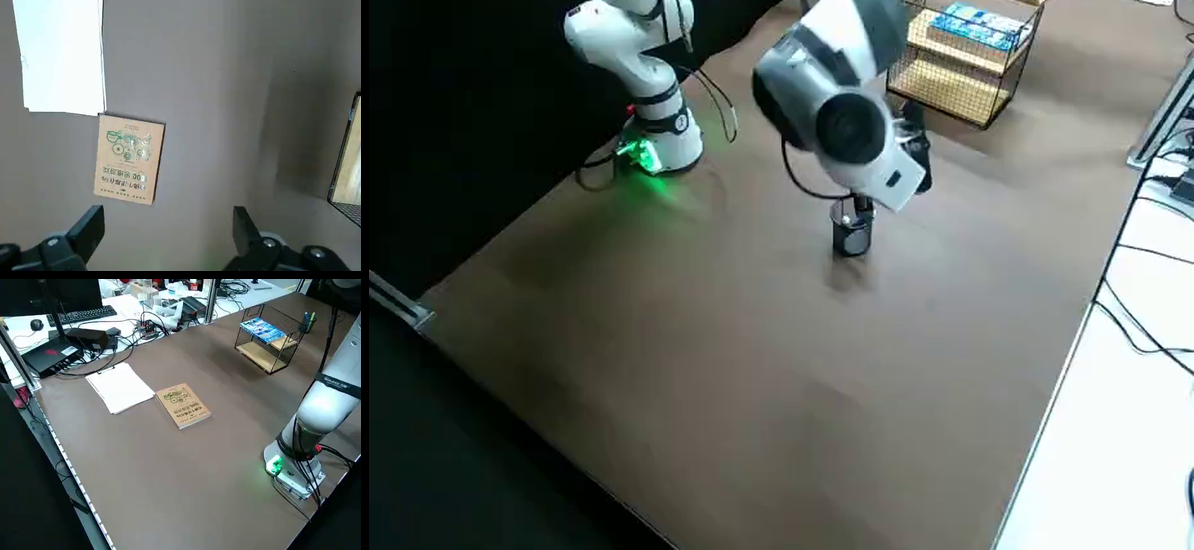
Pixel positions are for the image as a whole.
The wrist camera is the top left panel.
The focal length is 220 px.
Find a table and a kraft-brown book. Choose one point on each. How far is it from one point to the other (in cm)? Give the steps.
Table: pixel (197, 168), depth: about 60.3 cm
Kraft-brown book: pixel (130, 160), depth: about 59.3 cm
Difference across the image: about 18.4 cm
Depth difference = 60.3 - 59.3 = 1.0 cm
Distance = sqrt(difference across the image^2 + depth difference^2) = sqrt(18.4^2 + 1.0^2) = 18.4 cm
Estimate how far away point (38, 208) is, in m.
0.657
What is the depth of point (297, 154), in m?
0.577
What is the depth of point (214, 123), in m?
0.575
